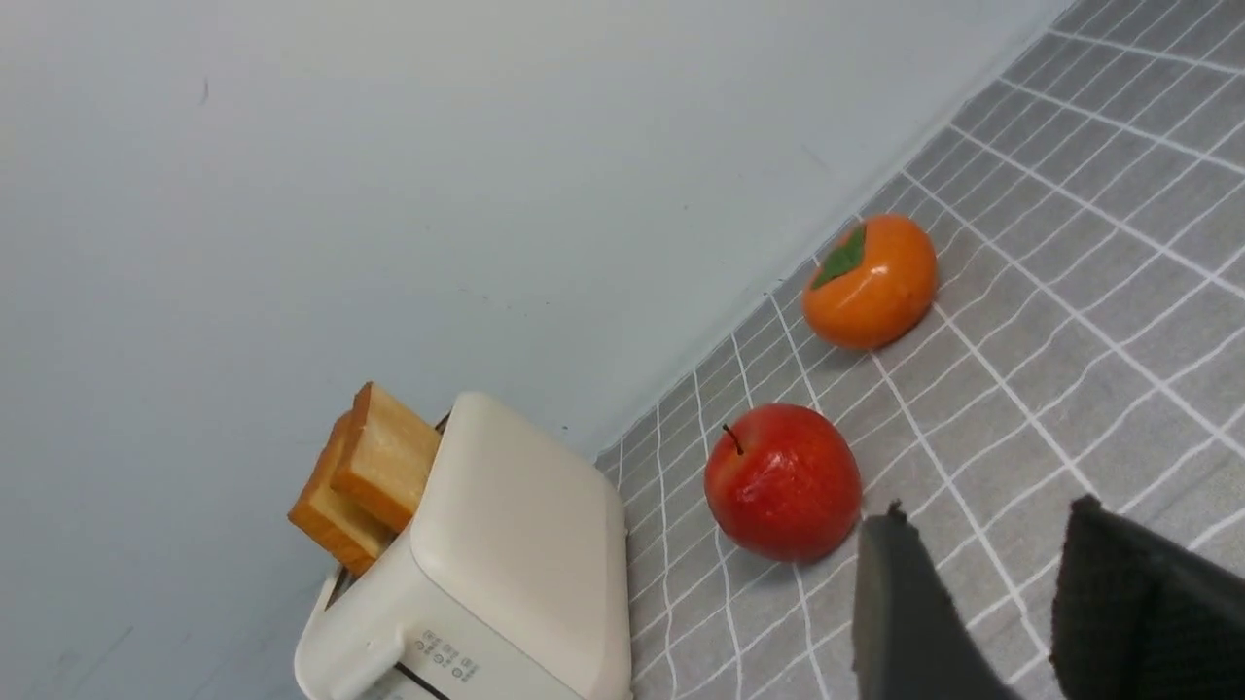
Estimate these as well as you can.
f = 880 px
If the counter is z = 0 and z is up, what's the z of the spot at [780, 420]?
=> Roughly 7 cm.
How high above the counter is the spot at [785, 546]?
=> Roughly 3 cm.
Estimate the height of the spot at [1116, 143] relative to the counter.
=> Roughly 0 cm.
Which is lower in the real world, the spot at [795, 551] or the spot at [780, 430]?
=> The spot at [795, 551].
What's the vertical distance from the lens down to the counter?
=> Roughly 27 cm.
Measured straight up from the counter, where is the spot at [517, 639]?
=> Roughly 9 cm.
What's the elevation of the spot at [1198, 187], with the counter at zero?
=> Roughly 0 cm.
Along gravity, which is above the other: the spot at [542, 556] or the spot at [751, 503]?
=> The spot at [542, 556].
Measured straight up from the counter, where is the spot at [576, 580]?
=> Roughly 7 cm.
